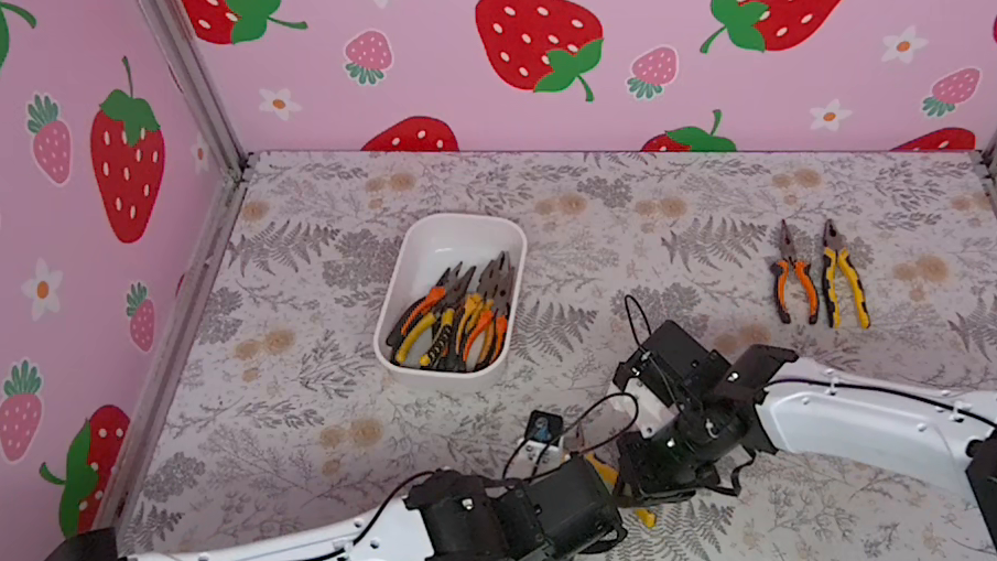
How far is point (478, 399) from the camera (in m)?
0.974
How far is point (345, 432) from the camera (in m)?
0.949
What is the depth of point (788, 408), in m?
0.611
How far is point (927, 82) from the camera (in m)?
1.174
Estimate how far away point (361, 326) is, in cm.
104.6
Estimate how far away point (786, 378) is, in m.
0.636
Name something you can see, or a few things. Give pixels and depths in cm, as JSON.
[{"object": "white plastic storage box", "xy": [430, 246], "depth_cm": 107.9}, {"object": "orange black long-nose pliers", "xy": [790, 261], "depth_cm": 109.4}, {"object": "orange handled pliers small", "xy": [495, 317], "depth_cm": 101.0}]
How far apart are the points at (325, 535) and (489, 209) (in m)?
0.702
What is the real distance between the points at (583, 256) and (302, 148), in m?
0.479
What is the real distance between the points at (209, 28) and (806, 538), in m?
0.992
